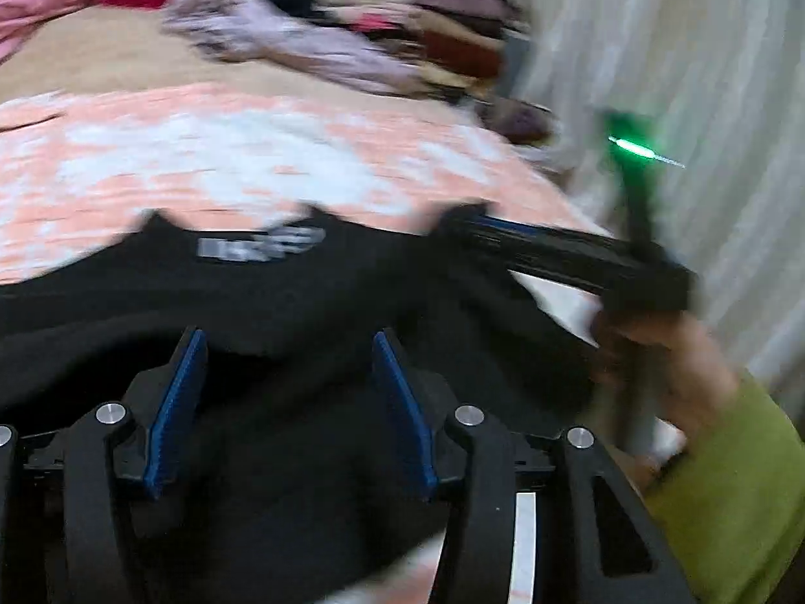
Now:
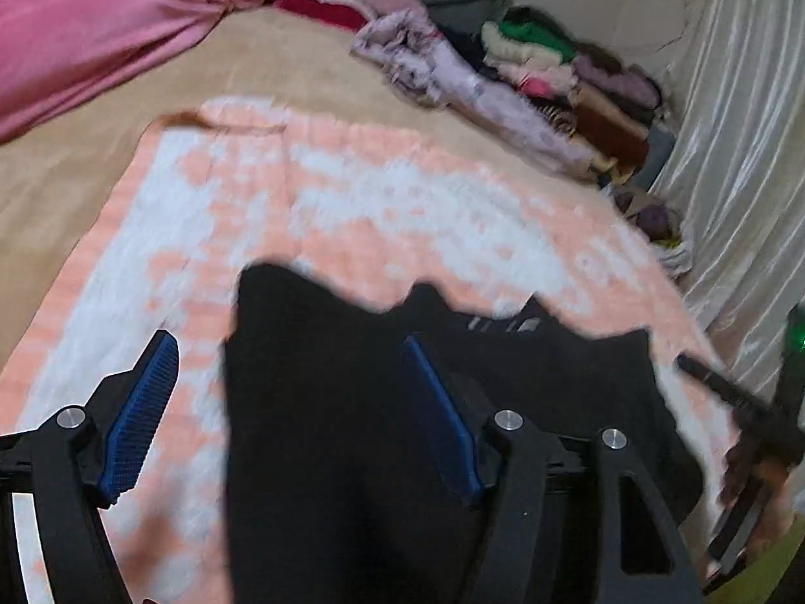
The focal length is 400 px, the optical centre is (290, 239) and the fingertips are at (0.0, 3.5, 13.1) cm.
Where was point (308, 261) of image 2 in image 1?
[54, 223]
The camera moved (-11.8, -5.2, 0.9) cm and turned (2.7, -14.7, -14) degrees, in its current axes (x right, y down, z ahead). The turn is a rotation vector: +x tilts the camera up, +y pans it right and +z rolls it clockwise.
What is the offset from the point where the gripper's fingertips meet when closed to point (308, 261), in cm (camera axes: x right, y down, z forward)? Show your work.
Same point in image 1: (54, 223)
Lens distortion: too large to triangulate
Depth: about 30.3 cm
Right of the camera = (x - centre x) * depth / focal length = (308 - 290) * 30.3 / 400 = 1.4 cm
Down from the camera = (y - centre y) * depth / focal length = (261 - 239) * 30.3 / 400 = 1.7 cm
Offset = (right, down, depth) - fingertips = (1.4, 1.7, 30.3) - (0.0, 3.5, 13.1) = (1.4, -1.8, 17.2) cm
Between the fingers? no
